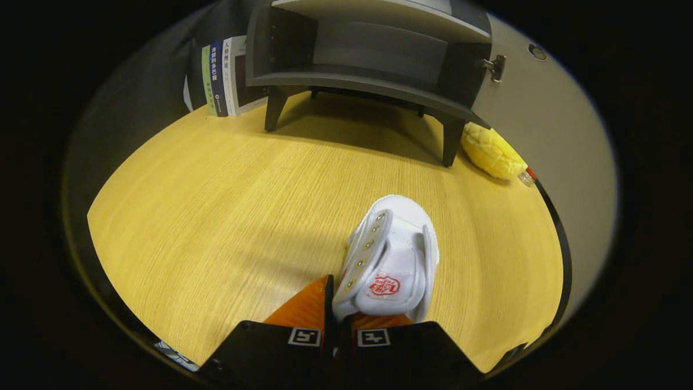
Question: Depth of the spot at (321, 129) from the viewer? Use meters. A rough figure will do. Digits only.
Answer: 0.30

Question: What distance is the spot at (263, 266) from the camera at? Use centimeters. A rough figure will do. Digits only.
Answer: 14

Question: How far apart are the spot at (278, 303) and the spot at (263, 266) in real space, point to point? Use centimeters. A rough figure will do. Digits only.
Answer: 4

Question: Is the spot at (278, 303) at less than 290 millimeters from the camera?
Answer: Yes

